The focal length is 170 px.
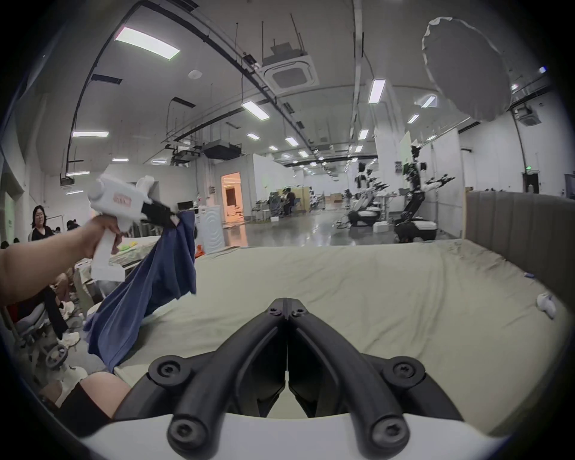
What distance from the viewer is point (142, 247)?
4.156 feet

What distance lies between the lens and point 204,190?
7.540 meters

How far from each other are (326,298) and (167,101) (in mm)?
7854

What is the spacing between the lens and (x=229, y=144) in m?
6.580

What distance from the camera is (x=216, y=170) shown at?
786.7cm

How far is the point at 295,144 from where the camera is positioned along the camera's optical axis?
26.044 feet

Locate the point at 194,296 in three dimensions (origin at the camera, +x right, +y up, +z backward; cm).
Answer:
(-37.8, -26.6, -59.4)

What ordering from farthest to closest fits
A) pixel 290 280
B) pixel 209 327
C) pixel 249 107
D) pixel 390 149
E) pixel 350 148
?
pixel 350 148 → pixel 390 149 → pixel 249 107 → pixel 290 280 → pixel 209 327

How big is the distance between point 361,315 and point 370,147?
8.983 metres

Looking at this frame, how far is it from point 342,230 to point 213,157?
6.536m

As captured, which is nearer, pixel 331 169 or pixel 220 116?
pixel 220 116

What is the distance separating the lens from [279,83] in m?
2.707

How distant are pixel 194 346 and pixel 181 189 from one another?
27.337ft

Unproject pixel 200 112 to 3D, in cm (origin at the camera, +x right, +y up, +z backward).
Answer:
(-384.5, 521.8, -572.3)

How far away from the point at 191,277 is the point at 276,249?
0.818 meters

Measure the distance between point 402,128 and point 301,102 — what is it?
449.8 cm

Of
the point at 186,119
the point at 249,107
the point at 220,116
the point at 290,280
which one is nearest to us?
the point at 290,280

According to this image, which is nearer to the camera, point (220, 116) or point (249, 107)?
point (249, 107)

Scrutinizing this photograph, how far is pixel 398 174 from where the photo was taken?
16.497 feet

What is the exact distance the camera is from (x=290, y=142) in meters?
7.785

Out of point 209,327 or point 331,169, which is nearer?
point 209,327

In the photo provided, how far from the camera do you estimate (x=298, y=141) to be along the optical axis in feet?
25.899

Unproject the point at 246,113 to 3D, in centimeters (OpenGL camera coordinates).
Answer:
(-189.9, 538.9, -654.2)
